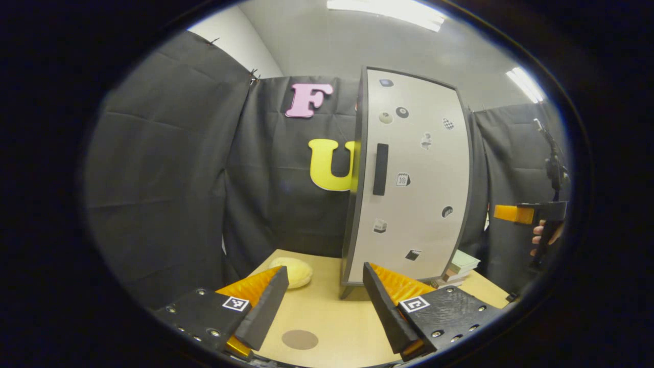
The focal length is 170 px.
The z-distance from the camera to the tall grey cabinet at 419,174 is 39.7 centimeters.
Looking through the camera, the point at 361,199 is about 42.4 centimeters away.
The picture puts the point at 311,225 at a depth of 97.2 centimeters.
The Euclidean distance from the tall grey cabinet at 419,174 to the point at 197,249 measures 119.9 centimeters.
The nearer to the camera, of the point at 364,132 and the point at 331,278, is the point at 364,132.
